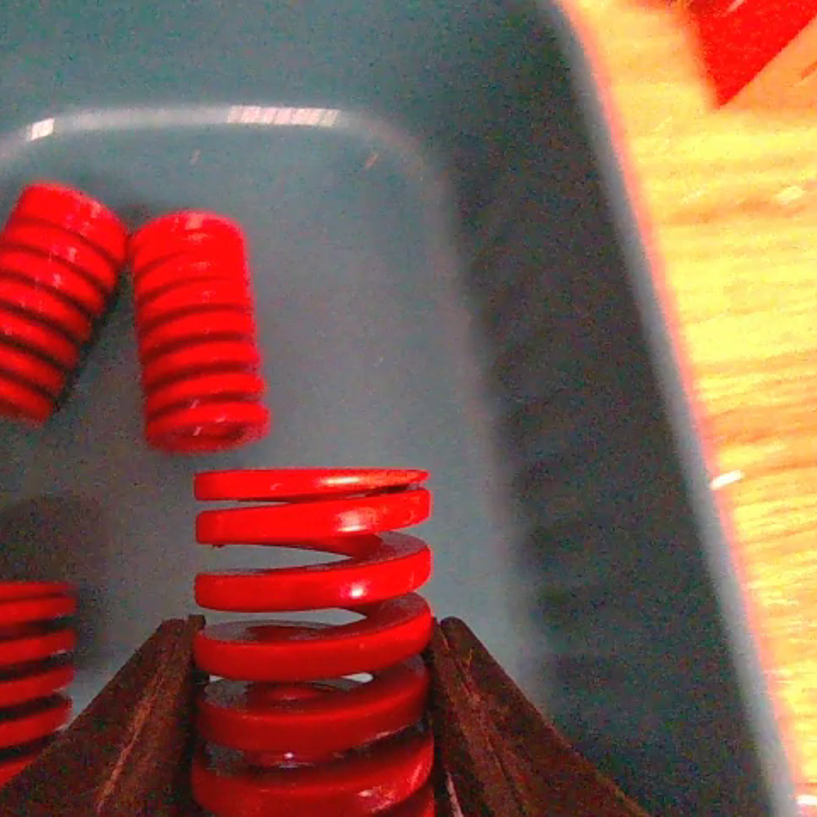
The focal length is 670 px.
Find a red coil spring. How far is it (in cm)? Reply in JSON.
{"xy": [303, 739], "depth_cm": 7.2}
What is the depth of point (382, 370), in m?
0.183
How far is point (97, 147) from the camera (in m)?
0.189
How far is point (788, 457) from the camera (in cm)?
19.7
